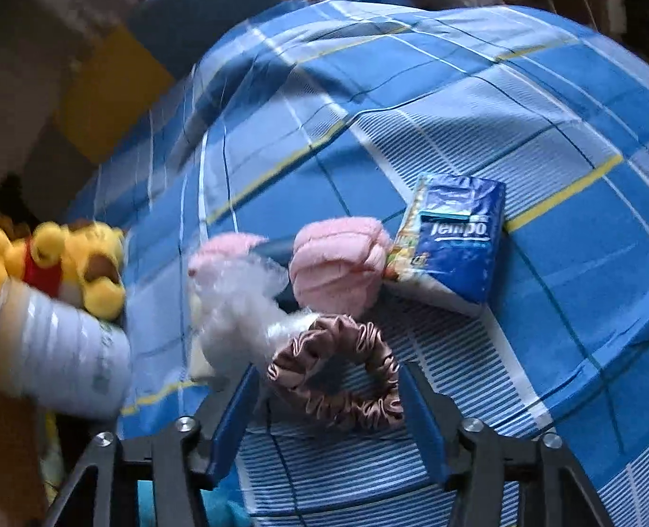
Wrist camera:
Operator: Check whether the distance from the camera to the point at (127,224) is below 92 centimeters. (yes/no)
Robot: Yes
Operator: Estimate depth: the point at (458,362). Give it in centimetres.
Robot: 12.8 centimeters
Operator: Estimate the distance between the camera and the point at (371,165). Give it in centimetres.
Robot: 21.1 centimeters
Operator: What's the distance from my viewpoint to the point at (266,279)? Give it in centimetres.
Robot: 13.9 centimeters
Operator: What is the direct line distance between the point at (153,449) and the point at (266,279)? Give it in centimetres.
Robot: 9.4 centimeters
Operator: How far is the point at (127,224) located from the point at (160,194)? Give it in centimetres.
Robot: 9.3 centimeters
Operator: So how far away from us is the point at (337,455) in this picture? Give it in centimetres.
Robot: 13.1 centimeters
